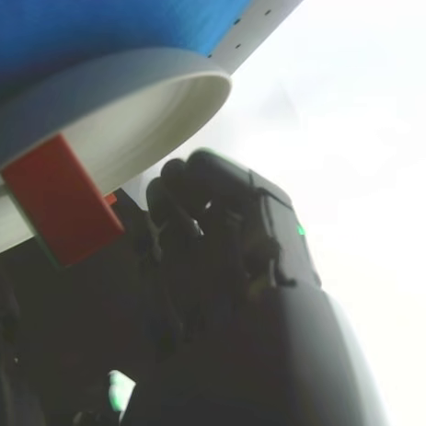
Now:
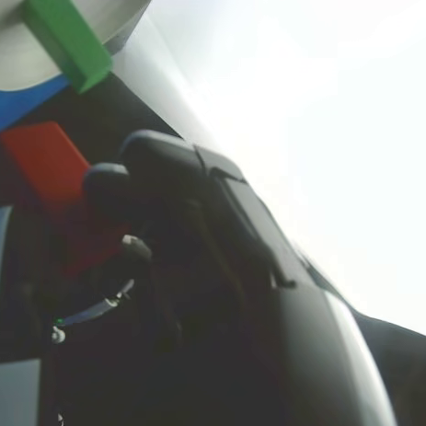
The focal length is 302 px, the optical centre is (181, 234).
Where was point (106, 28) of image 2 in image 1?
[105, 183]
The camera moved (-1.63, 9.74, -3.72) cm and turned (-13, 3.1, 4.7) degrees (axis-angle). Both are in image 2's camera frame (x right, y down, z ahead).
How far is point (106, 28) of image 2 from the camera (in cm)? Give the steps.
In image 1: (105, 183)
Lens distortion: small
With the camera's turn undone = (105, 183) rotated by (13, -3.1, -4.7) degrees = (74, 115)
Shift in y = 115 - 28 = 87 px
Pixels from centre = 115 - 234 = -119 px
Depth = (focal length × move down - pixels from centre × move ahead) / shift = (302 × 9.74 - (-119) × (-3.72)) / 87 = (2941.48 - 442.68) / 87 = 2498.8 / 87 = 28.7 cm
